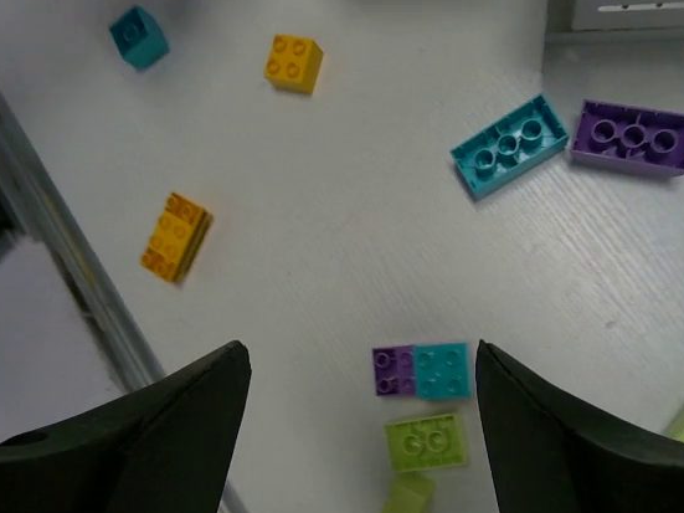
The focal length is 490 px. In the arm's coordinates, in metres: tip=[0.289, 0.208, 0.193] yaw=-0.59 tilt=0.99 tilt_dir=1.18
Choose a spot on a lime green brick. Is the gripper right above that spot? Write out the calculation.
Lime green brick: at (422, 444)
Spot straight below the gripper: (441, 344)
Gap right in the image ≈ -0.015 m
Gap up in the image ≈ -0.063 m
Image right, in the arm's axes = (cos(yaw), sin(yaw)) = (cos(-0.59), sin(-0.59)) = (0.831, -0.556)
Image up, in the arm's axes = (-sin(yaw), cos(yaw)) = (0.556, 0.831)
Move = gap right × image right + gap up × image up = -0.015 × (0.831, -0.556) + (-0.063) × (0.556, 0.831) = (-0.047, -0.044) m
Goal = tip + move = (0.289, 0.208) + (-0.047, -0.044) = (0.242, 0.164) m
Distance to move = √((-0.047)² + (-0.044)²) = 0.064 m
Lined up (within 0.02 m)? 0.064 ≥ 0.02, so no
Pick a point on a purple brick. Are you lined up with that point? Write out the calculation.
Purple brick: at (639, 142)
Spot straight below the gripper: (441, 344)
Gap right in the image ≈ 0.113 m
Gap up in the image ≈ 0.118 m
Image right, in the arm's axes = (cos(yaw), sin(yaw)) = (cos(-0.59), sin(-0.59)) = (0.831, -0.556)
Image up, in the arm's axes = (-sin(yaw), cos(yaw)) = (0.556, 0.831)
Move = gap right × image right + gap up × image up = 0.113 × (0.831, -0.556) + 0.118 × (0.556, 0.831) = (0.160, 0.035) m
Goal = tip + move = (0.289, 0.208) + (0.160, 0.035) = (0.449, 0.243) m
Distance to move = √(0.160² + 0.035²) = 0.164 m
Lined up (within 0.02 m)? 0.164 ≥ 0.02, so no
